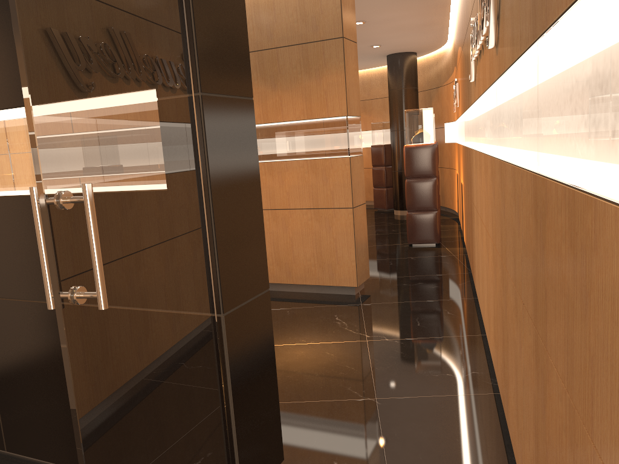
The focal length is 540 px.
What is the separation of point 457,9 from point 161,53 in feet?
22.2

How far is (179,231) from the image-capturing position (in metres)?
1.89

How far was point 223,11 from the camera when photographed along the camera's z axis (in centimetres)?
217

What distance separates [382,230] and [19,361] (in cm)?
744

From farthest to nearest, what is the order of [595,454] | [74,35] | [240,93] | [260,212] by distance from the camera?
[260,212], [240,93], [74,35], [595,454]

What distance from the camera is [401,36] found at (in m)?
9.12

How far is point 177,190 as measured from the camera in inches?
74.4

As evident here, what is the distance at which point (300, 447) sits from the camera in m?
2.86

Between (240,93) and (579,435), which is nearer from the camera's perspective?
(579,435)

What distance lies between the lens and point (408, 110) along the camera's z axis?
7.70 m

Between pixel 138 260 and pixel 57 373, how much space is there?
1391 mm

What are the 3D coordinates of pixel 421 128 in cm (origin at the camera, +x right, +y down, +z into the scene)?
(161, -148, 770)

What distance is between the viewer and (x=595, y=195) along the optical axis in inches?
41.6

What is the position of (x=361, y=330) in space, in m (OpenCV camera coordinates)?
(0.44, 0.84, 4.59)

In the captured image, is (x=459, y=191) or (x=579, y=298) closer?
(x=579, y=298)

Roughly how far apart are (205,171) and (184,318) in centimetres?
57

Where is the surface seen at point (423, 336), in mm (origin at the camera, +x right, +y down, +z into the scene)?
(924, 845, 4346)

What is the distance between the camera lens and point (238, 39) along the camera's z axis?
89.6 inches

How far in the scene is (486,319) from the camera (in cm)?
390

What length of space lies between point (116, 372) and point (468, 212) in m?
5.18

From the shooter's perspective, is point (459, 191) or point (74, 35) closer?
point (74, 35)

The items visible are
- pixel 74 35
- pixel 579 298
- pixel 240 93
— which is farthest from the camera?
pixel 240 93

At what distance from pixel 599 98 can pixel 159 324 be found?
138 centimetres
